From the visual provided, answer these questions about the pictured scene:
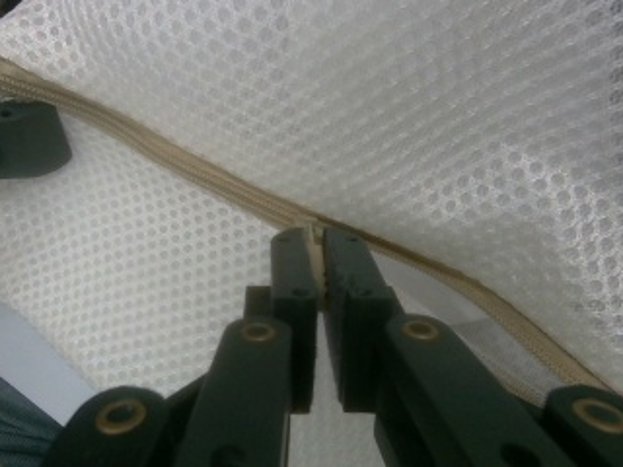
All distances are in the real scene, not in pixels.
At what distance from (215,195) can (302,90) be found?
3.6cm

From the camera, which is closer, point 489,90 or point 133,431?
point 133,431

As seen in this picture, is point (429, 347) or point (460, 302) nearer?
point (429, 347)

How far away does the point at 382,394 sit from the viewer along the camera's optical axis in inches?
2.96

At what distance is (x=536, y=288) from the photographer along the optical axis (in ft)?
0.39

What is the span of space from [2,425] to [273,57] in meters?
0.29

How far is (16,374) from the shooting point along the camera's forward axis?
173mm

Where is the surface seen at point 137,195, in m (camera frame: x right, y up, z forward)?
(-0.055, 0.012, 0.128)

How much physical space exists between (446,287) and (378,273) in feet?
0.17

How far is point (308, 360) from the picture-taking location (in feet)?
0.26

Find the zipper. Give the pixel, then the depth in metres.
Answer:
(183,170), 0.124 metres

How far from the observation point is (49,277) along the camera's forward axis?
13.1cm

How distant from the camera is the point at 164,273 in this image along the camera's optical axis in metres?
0.13

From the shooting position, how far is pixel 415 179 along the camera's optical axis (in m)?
0.12

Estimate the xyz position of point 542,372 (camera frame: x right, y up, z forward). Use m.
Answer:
(0.064, -0.039, 0.124)

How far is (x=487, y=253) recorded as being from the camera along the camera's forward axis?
120 millimetres

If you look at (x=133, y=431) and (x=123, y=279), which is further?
(x=123, y=279)

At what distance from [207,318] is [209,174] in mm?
40
